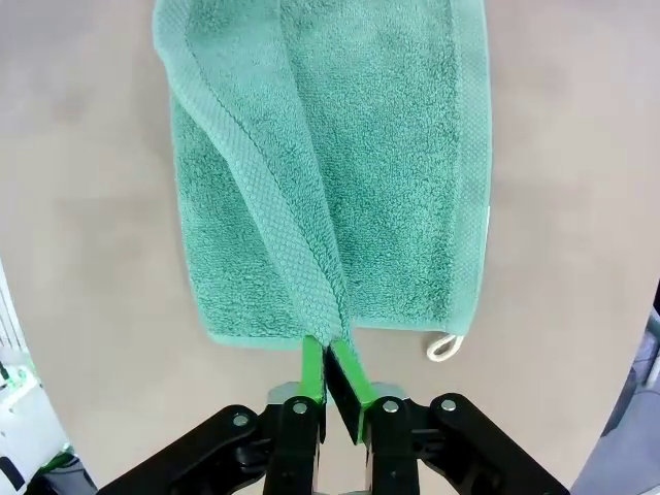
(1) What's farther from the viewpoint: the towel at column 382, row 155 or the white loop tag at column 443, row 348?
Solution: The white loop tag
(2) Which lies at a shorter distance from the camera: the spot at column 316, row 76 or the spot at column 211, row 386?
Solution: The spot at column 316, row 76
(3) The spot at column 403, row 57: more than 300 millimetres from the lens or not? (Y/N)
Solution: N
